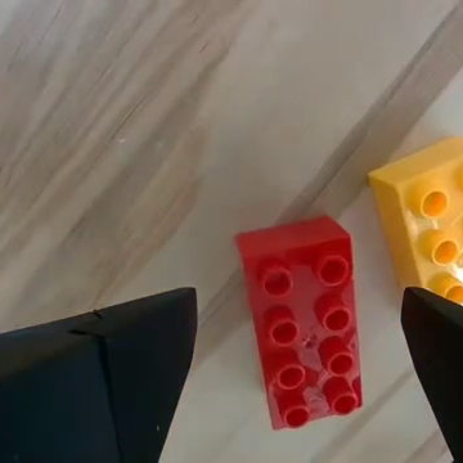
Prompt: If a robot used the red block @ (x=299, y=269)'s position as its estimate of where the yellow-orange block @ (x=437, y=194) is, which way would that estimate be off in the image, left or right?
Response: left

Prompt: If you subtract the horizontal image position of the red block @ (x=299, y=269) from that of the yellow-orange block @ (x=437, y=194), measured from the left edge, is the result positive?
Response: yes

